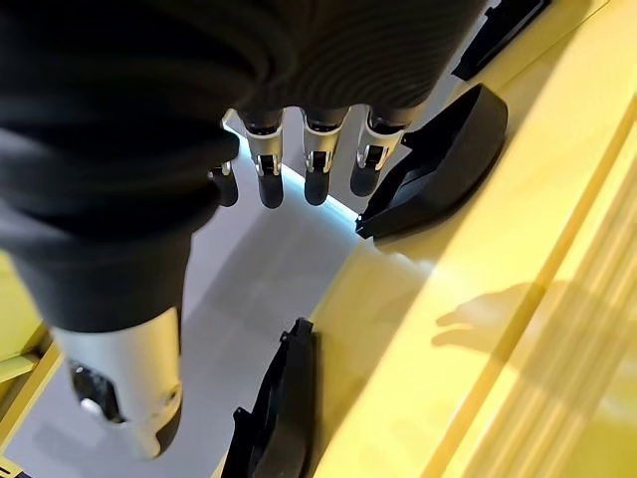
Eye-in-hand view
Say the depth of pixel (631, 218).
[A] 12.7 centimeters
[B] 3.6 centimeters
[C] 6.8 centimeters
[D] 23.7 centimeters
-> [A]
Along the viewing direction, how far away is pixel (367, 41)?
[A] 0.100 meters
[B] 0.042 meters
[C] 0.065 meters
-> [C]
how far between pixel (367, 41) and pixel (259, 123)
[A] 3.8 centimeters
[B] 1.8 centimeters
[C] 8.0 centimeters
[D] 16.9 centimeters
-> [C]
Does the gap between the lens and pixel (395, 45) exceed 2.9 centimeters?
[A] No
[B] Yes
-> [B]
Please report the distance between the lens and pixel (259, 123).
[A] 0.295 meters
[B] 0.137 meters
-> [B]
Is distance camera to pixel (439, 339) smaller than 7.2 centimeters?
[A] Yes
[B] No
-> [B]
